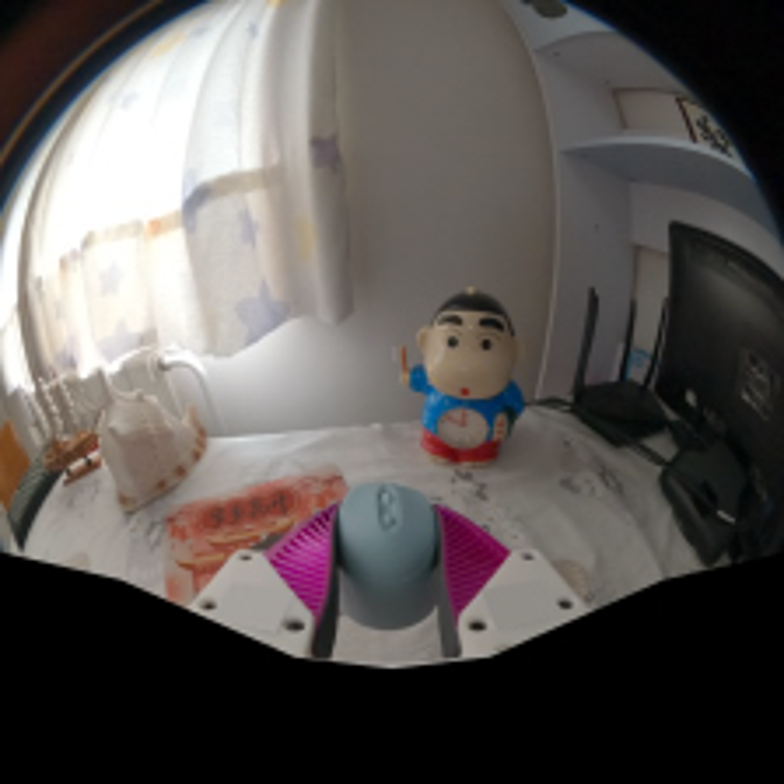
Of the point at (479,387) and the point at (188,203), the point at (188,203) is higher.
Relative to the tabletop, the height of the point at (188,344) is 124 millimeters.
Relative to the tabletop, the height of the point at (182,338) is 139 millimeters.
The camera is 293 millimeters above the tabletop.
